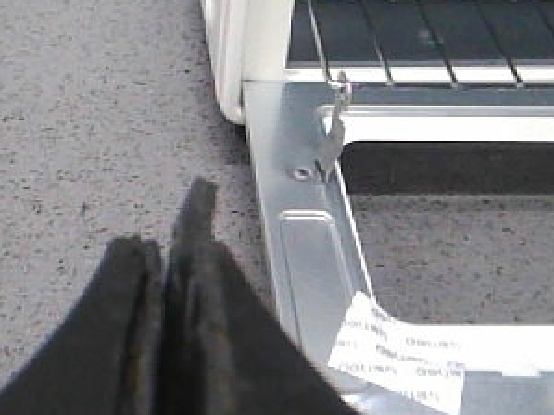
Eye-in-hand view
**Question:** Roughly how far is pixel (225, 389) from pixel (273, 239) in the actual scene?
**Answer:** 8.9 inches

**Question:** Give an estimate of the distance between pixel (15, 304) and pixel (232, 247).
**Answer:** 3.4 inches

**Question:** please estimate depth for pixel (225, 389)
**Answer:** 3.3 inches

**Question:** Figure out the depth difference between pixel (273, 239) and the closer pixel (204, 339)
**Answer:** 8.5 inches

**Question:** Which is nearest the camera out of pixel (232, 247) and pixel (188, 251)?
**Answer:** pixel (188, 251)

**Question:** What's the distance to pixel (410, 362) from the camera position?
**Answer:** 11.0 inches

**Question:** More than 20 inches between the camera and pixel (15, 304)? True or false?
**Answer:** false

